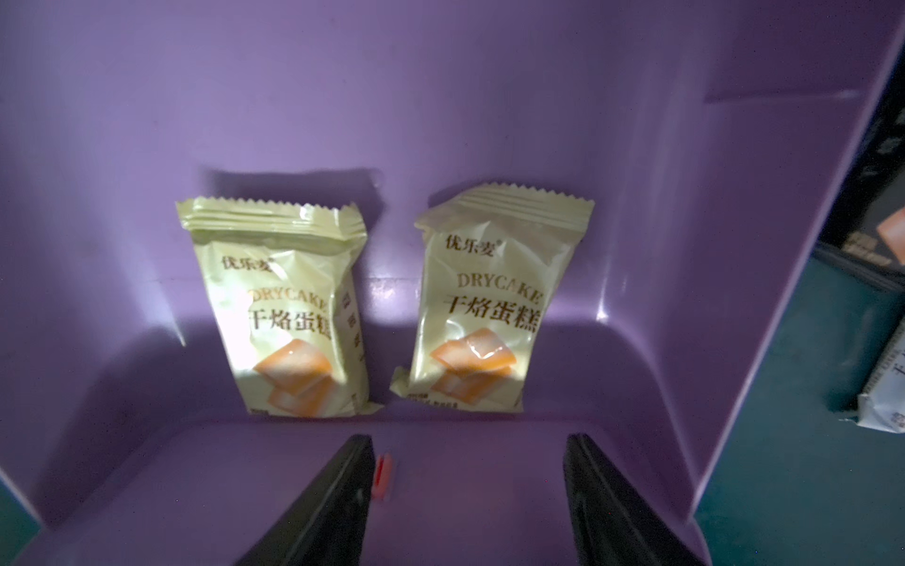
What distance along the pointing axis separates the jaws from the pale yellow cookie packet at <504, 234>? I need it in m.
0.030
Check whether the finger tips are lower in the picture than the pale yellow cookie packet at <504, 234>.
yes
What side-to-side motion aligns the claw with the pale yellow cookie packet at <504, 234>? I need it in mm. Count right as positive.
14
